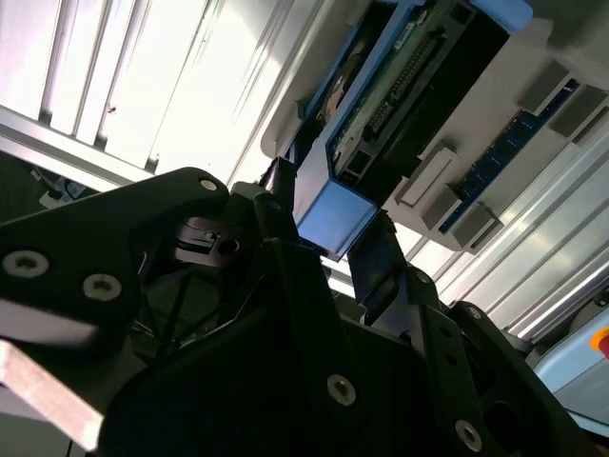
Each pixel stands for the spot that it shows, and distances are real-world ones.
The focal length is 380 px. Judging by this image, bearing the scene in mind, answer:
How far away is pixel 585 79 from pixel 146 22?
9.67 inches

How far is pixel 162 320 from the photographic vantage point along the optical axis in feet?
4.159

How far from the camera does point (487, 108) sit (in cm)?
27.2

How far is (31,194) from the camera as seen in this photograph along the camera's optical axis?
3.903ft

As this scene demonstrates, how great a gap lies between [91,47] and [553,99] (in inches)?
12.32

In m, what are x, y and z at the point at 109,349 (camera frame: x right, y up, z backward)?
(-0.033, -0.021, -0.064)

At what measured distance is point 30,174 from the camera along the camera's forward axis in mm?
1153

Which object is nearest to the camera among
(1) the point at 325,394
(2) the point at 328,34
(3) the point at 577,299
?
(1) the point at 325,394

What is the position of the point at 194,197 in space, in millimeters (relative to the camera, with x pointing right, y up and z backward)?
(-29, 8, -101)

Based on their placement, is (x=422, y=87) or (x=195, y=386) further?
(x=422, y=87)

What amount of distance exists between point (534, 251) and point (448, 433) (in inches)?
13.63

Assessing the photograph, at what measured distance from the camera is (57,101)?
0.268 metres

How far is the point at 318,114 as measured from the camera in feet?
0.780

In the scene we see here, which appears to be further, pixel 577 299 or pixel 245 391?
pixel 577 299

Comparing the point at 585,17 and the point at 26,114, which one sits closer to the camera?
the point at 585,17

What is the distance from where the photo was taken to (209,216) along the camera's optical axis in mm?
106

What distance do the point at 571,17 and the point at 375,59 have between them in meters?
0.068

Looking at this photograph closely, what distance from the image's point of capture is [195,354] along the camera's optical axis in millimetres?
70

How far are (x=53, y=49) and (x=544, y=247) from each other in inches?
16.95

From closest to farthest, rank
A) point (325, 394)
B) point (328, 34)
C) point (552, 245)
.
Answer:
point (325, 394) → point (328, 34) → point (552, 245)

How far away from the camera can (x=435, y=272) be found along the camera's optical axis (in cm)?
36.5

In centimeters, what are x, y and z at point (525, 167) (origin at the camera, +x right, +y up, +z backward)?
(17.8, 4.7, -29.9)

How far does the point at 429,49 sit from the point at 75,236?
0.364ft
